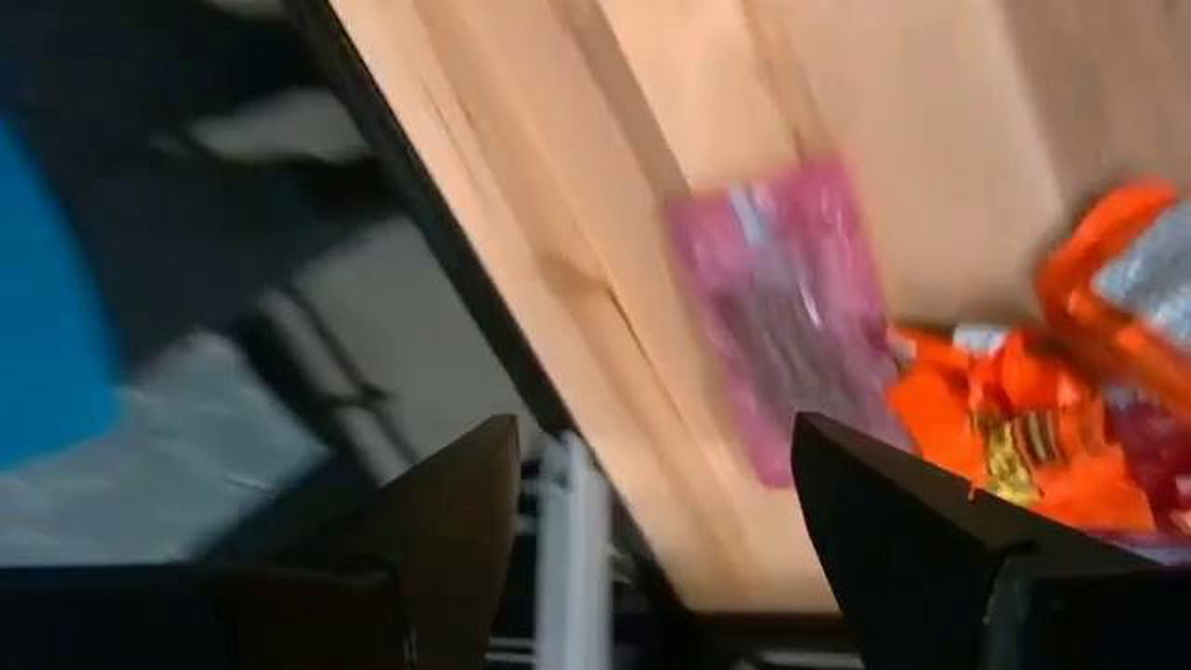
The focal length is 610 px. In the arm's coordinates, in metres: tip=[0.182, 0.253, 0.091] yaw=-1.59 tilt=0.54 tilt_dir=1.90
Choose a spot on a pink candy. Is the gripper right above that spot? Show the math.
Pink candy: pixel (791, 306)
Where the gripper would land: (801, 252)
Offset right in the picture ≈ -0.001 m
Offset up in the picture ≈ -0.018 m
Picture right, in the arm's axes = (cos(yaw), sin(yaw)) = (cos(-1.59), sin(-1.59)) = (-0.019, -1.000)
Picture up, in the arm's axes = (-sin(yaw), cos(yaw)) = (1.000, -0.019)
Move = offset right × picture right + offset up × picture up = -0.001 × (-0.019, -1.000) + (-0.018) × (1.000, -0.019) = (-0.018, 0.001) m
Target = tip + move = (0.182, 0.253) + (-0.018, 0.001) = (0.164, 0.254) m
Distance to move = √((-0.018)² + 0.001²) = 0.018 m
Lined up (within 0.02 m)? 0.018 < 0.02, so yes
